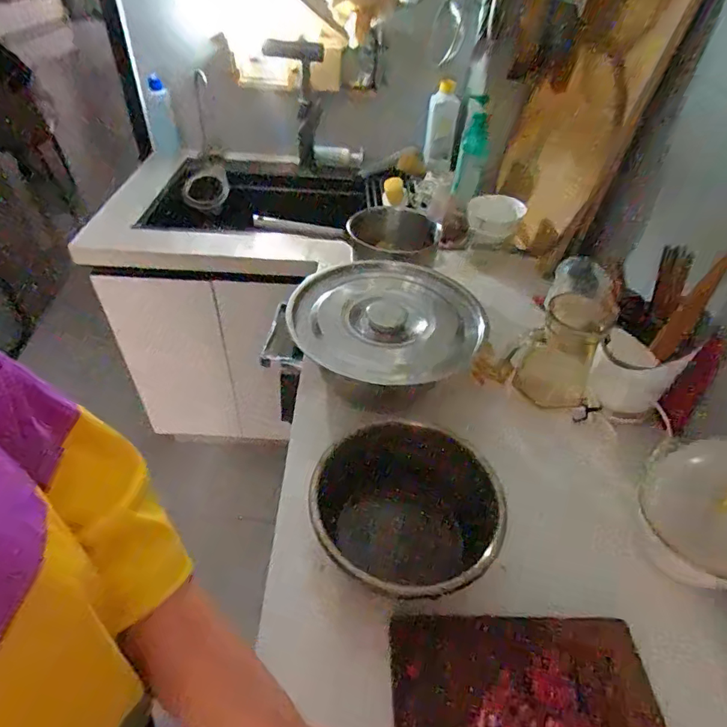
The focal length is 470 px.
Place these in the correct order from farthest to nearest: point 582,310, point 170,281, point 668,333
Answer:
point 170,281 → point 582,310 → point 668,333

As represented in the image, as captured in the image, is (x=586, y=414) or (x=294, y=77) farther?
(x=294, y=77)

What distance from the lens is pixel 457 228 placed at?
3.573 feet

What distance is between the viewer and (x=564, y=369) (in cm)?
75.2

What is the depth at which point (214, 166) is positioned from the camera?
1356 mm

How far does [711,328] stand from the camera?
0.618m

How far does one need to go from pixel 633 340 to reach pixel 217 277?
884mm

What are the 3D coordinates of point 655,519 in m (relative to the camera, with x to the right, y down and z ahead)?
(0.359, 0.192, 0.579)

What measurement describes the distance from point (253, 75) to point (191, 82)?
0.541ft

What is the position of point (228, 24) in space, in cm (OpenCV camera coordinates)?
(-35.2, -88.3, 122.9)

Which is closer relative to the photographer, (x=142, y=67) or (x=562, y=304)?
(x=562, y=304)

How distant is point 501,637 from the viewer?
1.607 ft

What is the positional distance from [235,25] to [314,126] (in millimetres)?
304

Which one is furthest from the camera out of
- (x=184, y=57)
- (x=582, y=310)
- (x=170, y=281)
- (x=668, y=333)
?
(x=184, y=57)

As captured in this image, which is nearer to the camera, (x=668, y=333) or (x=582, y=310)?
(x=668, y=333)

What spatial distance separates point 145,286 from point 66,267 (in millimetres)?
184

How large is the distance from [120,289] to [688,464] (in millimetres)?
1175

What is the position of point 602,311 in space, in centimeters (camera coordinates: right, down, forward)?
(36.2, -7.9, 71.3)

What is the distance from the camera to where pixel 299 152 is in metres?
1.377

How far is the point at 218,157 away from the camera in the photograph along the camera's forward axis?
1355 mm

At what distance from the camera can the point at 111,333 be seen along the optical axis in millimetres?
1178

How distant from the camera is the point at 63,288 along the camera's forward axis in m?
1.139

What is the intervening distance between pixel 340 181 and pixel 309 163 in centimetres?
10.4
